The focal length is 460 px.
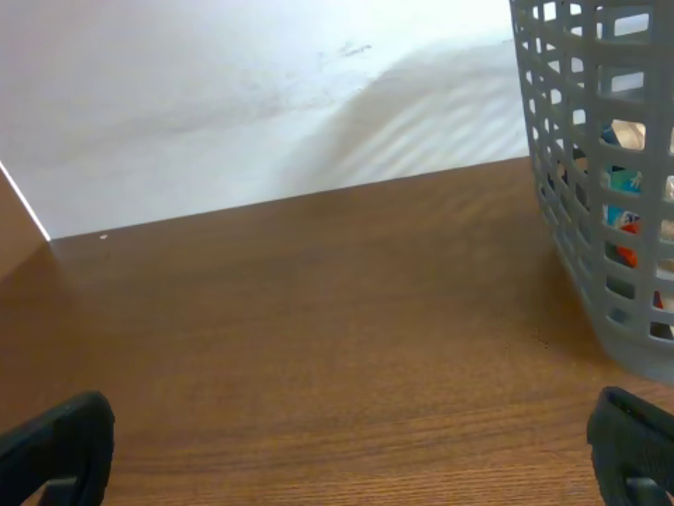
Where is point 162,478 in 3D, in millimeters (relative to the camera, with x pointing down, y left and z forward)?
(146, 112, 301)

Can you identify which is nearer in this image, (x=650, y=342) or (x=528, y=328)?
(x=650, y=342)

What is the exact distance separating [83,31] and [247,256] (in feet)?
1.074

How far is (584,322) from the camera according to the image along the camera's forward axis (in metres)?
0.320

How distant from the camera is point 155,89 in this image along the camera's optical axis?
58.0 centimetres

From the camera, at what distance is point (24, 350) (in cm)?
47.3

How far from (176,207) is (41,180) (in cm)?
18.7

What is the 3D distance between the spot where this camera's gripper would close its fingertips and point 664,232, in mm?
197

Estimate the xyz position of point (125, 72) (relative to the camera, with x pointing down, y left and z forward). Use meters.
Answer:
(-0.220, 0.256, 0.571)

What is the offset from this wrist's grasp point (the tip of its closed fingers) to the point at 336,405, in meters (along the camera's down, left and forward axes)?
(0.071, 0.006, 0.221)

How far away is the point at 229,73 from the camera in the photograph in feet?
1.840

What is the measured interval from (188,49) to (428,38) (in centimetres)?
28.3

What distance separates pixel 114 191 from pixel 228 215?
0.168 m

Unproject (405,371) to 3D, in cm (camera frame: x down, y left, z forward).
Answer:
(8.5, -4.9, 32.5)

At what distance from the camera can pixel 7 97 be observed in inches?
23.72

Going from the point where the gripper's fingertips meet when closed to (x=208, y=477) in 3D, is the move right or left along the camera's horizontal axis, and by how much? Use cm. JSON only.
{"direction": "left", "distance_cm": 8.7}

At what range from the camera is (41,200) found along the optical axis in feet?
2.225

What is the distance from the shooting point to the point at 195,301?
0.472 meters

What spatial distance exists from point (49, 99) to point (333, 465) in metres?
0.581

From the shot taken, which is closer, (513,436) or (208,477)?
(513,436)

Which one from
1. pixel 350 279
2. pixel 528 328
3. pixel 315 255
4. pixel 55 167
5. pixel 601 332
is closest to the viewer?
pixel 601 332

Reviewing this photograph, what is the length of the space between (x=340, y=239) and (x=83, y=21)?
15.39 inches

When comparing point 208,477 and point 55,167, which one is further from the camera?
point 55,167

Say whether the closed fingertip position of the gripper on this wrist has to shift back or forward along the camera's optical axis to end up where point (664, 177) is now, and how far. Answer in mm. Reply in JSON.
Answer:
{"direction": "forward", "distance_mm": 93}

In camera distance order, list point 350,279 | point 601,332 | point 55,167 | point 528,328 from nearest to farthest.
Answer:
point 601,332, point 528,328, point 350,279, point 55,167

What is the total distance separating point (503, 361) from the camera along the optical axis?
31.0cm

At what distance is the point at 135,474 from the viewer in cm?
30.9
